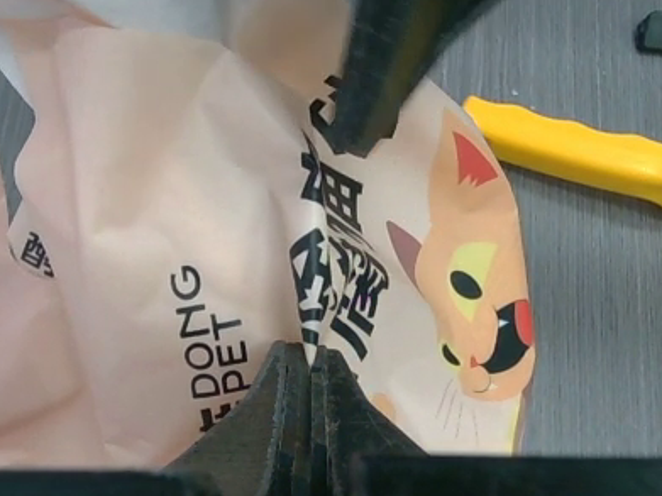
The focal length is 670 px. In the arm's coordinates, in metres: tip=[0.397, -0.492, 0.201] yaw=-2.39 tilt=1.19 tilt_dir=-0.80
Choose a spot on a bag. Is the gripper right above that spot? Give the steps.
Bag: pixel (192, 229)
Going straight down, the gripper lands at: (334, 431)
Offset right in the picture ≈ -0.023 m
Offset up in the picture ≈ 0.025 m
Picture right, in the arm's axes = (cos(yaw), sin(yaw)) = (cos(-2.39), sin(-2.39)) = (-0.731, -0.683)
Picture up, in the arm's axes = (-sin(yaw), cos(yaw)) = (0.683, -0.731)
Move = offset right × picture right + offset up × picture up = -0.023 × (-0.731, -0.683) + 0.025 × (0.683, -0.731) = (0.034, -0.003) m
New position = tip + move = (0.397, -0.492) + (0.034, -0.003) = (0.431, -0.495) m
Distance to move = √(0.034² + (-0.003)²) = 0.034 m
Lined up (within 0.02 m)? 0.034 ≥ 0.02, so no
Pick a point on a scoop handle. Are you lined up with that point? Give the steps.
Scoop handle: pixel (623, 165)
Going straight down, the gripper lands at: (334, 431)
Offset right in the picture ≈ 0.140 m
Offset up in the picture ≈ 0.119 m
Picture right, in the arm's axes = (cos(yaw), sin(yaw)) = (cos(-2.39), sin(-2.39)) = (-0.731, -0.683)
Picture up, in the arm's axes = (-sin(yaw), cos(yaw)) = (0.683, -0.731)
Move = offset right × picture right + offset up × picture up = 0.140 × (-0.731, -0.683) + 0.119 × (0.683, -0.731) = (-0.021, -0.183) m
New position = tip + move = (0.397, -0.492) + (-0.021, -0.183) = (0.376, -0.675) m
Distance to move = √((-0.021)² + (-0.183)²) = 0.184 m
Lined up (within 0.02 m)? 0.184 ≥ 0.02, so no
